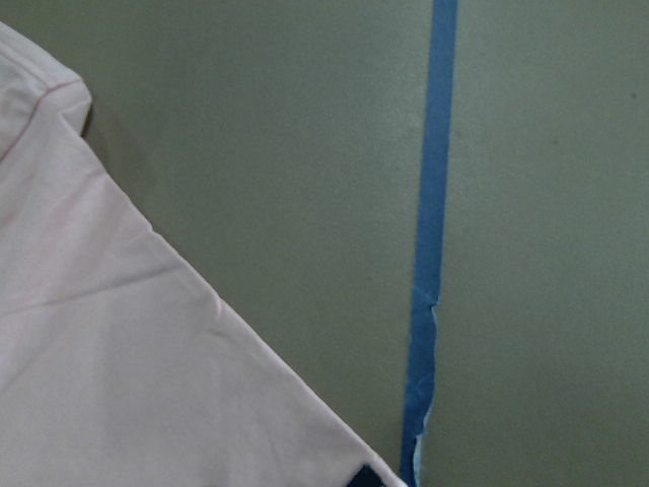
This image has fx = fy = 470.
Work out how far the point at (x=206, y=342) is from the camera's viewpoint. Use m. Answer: 0.169 metres
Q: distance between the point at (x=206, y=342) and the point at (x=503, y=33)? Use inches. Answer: 6.7 inches
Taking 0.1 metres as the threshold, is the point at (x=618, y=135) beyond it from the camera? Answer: yes
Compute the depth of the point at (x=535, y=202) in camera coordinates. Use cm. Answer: 17.7 centimetres
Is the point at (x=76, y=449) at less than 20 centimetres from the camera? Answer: yes
